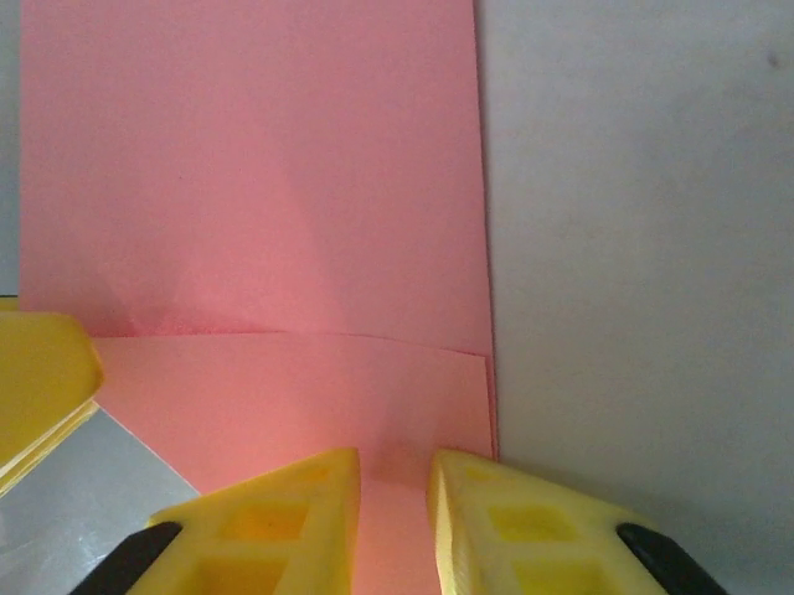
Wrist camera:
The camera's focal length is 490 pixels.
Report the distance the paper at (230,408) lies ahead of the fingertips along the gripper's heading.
I'd say 0.018 metres.
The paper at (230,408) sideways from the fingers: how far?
Just about 0.039 metres to the left.
